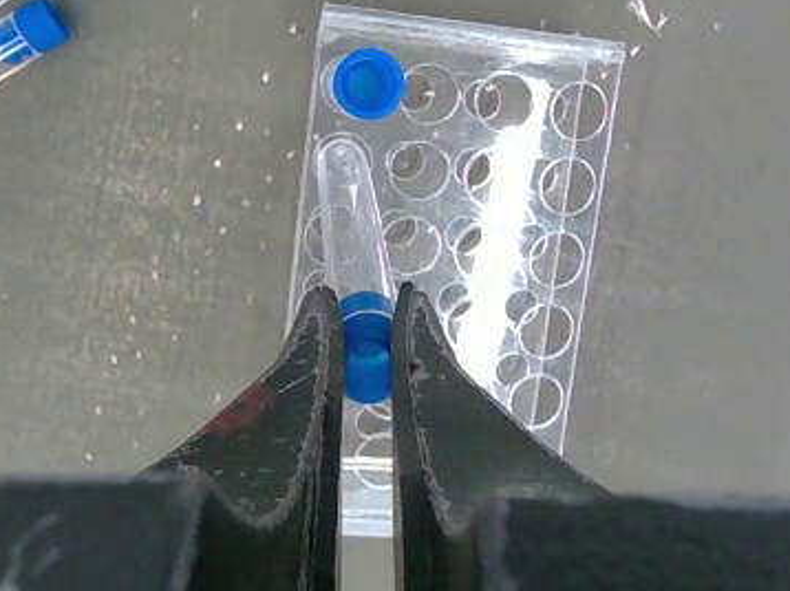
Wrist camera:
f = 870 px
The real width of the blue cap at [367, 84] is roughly 14 mm.
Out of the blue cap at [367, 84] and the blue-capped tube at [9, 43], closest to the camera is the blue cap.
